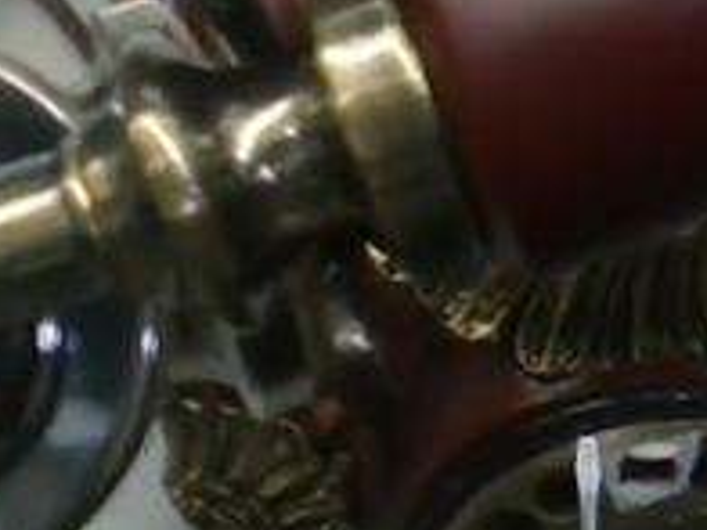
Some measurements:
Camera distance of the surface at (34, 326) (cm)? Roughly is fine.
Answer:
16 centimetres
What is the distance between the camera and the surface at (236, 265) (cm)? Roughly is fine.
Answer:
13 centimetres
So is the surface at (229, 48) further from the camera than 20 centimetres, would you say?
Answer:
no
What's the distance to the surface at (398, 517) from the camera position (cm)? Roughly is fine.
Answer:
29 centimetres
